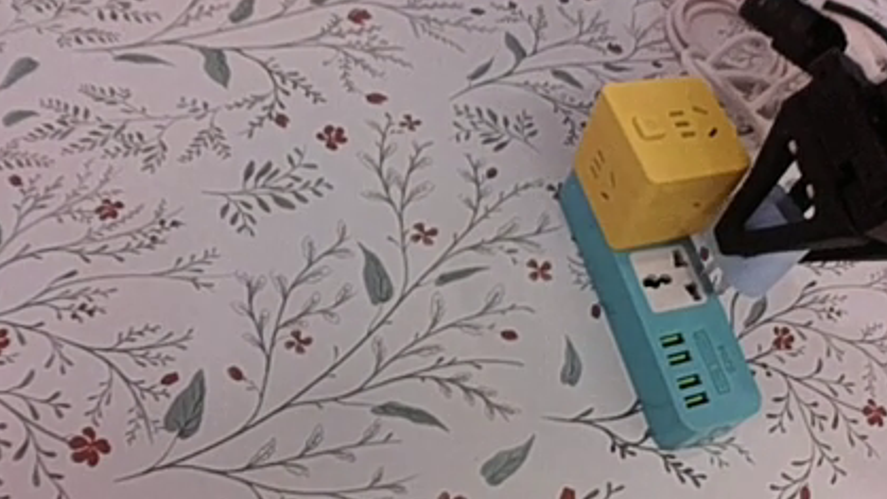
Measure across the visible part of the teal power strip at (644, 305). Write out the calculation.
Actual size: about 5.3 cm
Edge pixels: (608, 320), (705, 282)
Size in pixels = sqrt((705 - 608)^2 + (320 - 282)^2) = 104 px
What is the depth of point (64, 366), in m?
0.298
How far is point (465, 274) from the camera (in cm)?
36.4
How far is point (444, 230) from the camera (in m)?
0.374
